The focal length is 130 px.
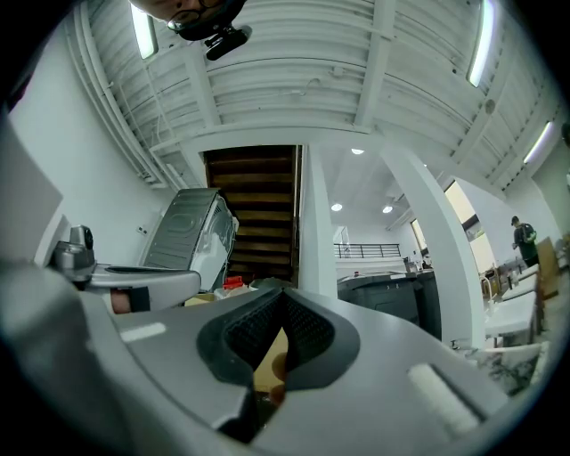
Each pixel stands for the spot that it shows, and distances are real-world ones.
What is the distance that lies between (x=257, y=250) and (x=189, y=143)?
1849 mm

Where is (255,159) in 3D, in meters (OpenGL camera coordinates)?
(-0.392, 0.807, -1.602)

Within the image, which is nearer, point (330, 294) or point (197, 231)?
point (330, 294)

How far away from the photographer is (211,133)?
1.23 m

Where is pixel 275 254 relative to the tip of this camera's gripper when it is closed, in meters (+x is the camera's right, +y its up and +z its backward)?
(-0.175, -0.480, -2.200)

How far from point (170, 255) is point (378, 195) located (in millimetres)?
6280

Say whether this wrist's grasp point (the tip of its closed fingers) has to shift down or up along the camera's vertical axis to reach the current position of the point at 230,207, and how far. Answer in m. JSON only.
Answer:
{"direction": "up", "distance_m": 0.220}

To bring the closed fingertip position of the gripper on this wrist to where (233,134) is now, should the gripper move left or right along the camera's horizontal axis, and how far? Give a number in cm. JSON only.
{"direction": "left", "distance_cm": 56.6}

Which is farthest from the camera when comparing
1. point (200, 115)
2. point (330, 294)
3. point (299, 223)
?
point (299, 223)

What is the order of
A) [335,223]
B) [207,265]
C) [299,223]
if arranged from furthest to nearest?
[335,223], [299,223], [207,265]

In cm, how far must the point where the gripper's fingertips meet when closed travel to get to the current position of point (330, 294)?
63.5

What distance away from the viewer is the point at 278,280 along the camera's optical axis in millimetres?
1341

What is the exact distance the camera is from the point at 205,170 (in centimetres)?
168.0

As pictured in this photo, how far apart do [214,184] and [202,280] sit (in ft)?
4.77

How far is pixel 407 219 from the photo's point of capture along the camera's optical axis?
5.14 m

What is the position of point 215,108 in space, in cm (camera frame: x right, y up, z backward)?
(-80.5, 130.9, -115.3)

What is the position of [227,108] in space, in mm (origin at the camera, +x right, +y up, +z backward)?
(-670, 1322, -1200)

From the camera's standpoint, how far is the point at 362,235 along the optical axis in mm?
6330

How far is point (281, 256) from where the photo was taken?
91.19 inches

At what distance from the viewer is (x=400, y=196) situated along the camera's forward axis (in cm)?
460.0

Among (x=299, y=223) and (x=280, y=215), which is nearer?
(x=280, y=215)

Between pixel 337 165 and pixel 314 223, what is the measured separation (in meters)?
3.87

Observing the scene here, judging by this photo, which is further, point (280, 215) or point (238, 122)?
point (280, 215)

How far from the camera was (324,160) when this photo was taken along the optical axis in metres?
3.93

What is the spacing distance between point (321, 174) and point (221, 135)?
117.8 centimetres

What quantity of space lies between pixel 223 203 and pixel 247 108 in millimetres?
1121

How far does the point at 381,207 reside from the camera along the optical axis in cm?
541.4
